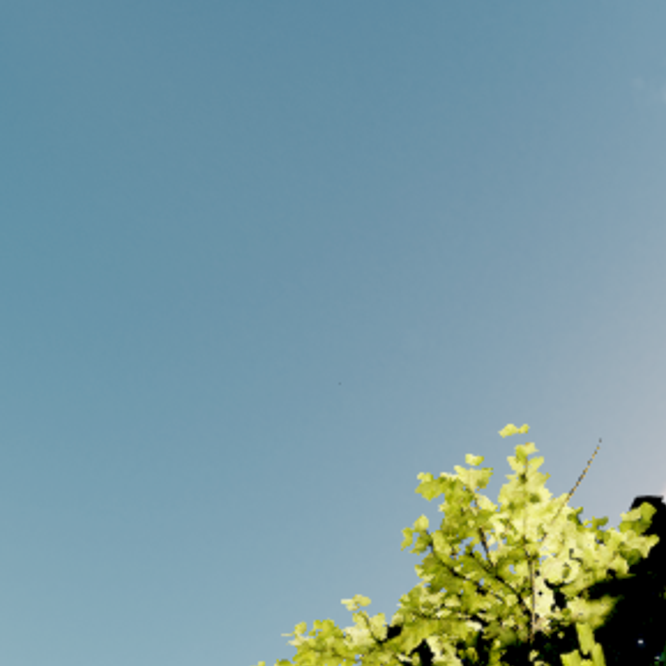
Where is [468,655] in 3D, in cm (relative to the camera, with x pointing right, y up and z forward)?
(100, -242, 505)

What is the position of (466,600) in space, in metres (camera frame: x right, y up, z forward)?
(0.92, -1.87, 4.78)

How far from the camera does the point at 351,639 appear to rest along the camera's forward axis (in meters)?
4.83

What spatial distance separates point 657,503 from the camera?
12.7 meters

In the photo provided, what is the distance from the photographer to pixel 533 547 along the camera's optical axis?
15.5ft

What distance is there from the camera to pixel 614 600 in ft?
15.6

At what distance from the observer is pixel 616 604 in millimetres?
4757

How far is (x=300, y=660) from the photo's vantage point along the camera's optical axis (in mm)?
4855

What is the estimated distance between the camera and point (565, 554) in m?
4.72

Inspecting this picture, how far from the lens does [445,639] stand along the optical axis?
4816 mm

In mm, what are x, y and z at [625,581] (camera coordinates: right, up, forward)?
(2069, -1770, 4737)

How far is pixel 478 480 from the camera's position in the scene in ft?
15.4
